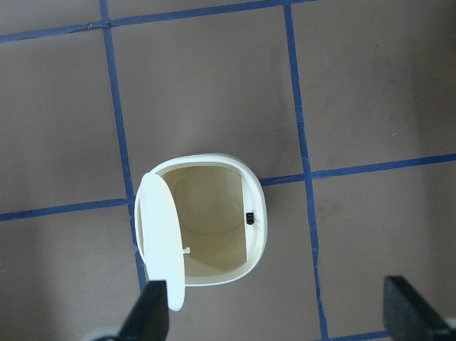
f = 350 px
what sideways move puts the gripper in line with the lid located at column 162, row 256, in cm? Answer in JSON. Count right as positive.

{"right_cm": -9.6}

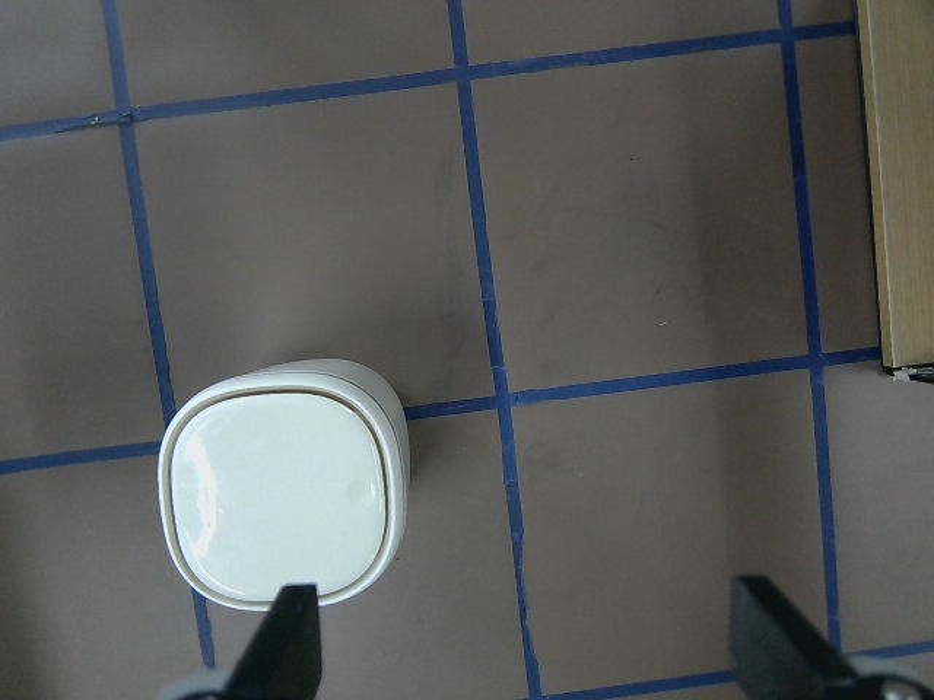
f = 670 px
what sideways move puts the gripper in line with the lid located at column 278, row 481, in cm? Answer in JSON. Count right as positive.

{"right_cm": -11.7}

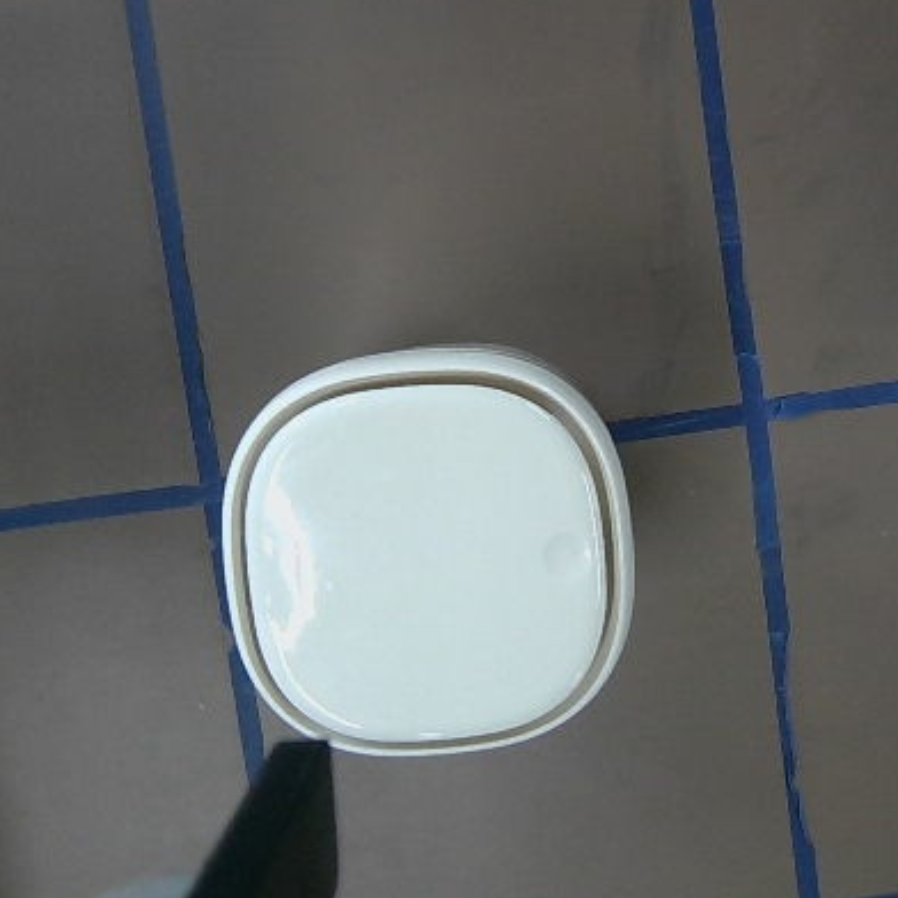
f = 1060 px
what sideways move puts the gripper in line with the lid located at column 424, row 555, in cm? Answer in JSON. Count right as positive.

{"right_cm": -6.0}

